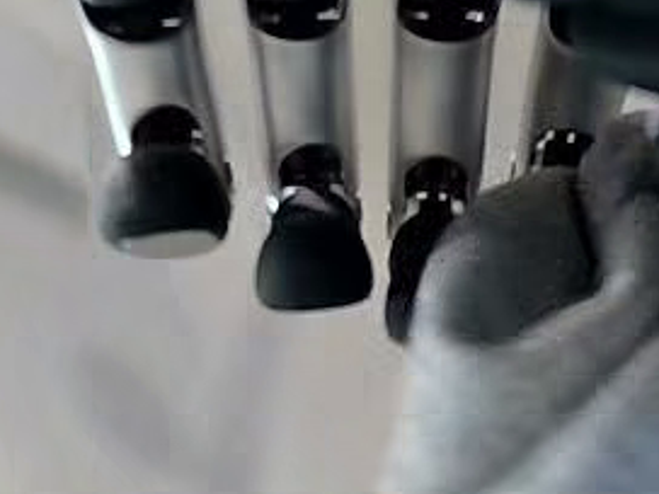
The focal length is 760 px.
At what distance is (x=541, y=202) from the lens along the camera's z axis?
0.090 metres

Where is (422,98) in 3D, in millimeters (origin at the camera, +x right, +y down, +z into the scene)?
(16, -25, 132)

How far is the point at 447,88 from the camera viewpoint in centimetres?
13.2

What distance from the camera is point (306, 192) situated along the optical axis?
0.146 meters

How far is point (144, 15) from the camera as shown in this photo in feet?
0.364

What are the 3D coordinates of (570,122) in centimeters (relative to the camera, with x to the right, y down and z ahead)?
(4.1, -2.1, 12.8)

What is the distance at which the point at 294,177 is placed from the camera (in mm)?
152

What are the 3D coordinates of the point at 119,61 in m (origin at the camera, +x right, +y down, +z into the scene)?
(-0.030, -0.027, 0.121)

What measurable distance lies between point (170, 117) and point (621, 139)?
7.3 cm

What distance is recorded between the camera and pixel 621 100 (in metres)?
0.130

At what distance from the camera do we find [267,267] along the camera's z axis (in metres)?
0.142

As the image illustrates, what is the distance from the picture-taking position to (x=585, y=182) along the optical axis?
3.59 inches

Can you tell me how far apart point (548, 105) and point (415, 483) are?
0.086 m

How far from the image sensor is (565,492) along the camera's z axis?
72mm
